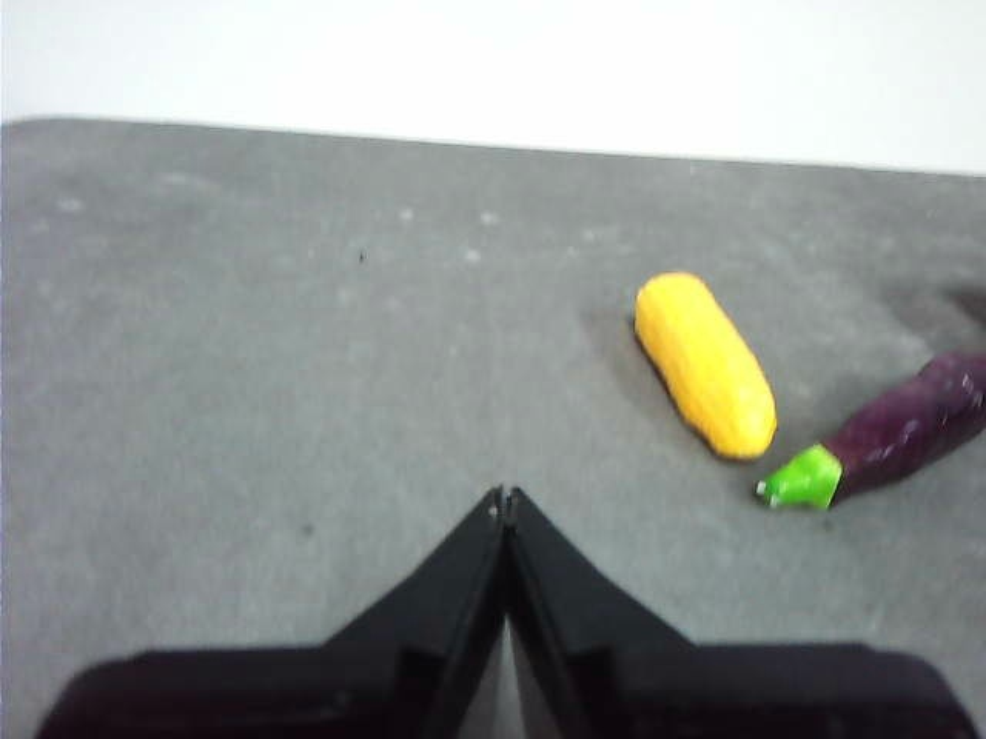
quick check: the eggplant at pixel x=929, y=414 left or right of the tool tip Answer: Right.
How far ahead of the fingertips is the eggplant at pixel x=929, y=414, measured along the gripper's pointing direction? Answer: ~18.3 cm.
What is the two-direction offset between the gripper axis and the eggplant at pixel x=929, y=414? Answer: 19.7 cm right and 6.2 cm down.
